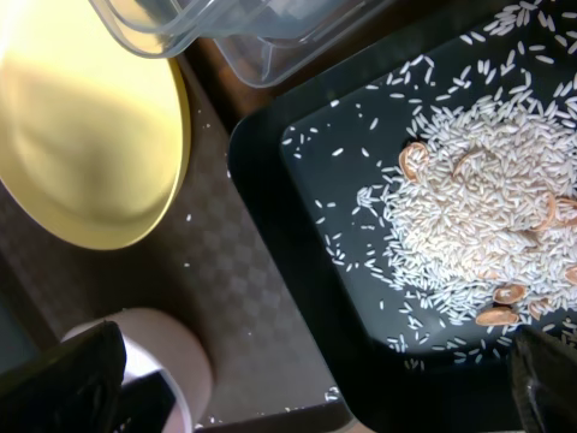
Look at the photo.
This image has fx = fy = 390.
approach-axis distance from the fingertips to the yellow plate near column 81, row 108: 20.1 cm
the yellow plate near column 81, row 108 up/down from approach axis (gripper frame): up 2.7 cm
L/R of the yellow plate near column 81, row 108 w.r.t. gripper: left
